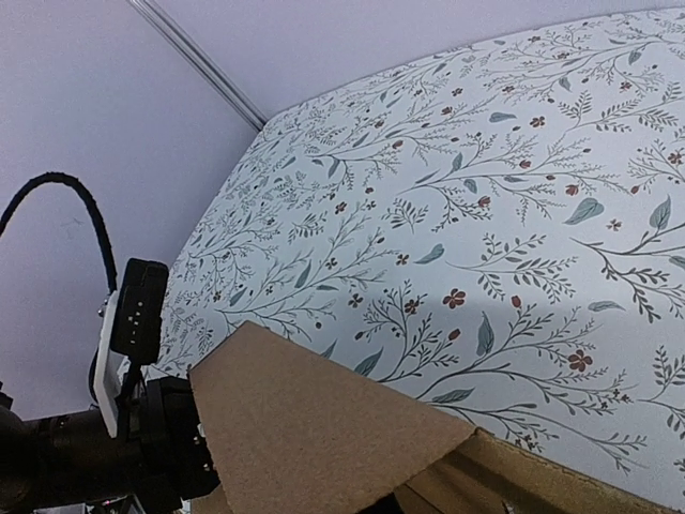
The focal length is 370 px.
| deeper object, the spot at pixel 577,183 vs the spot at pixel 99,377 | The spot at pixel 577,183. |
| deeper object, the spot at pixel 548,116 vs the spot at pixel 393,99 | The spot at pixel 393,99. |
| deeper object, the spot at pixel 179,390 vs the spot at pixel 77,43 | The spot at pixel 77,43. |
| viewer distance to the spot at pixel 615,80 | 0.270 meters. |
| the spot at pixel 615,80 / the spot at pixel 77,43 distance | 0.875 meters. |
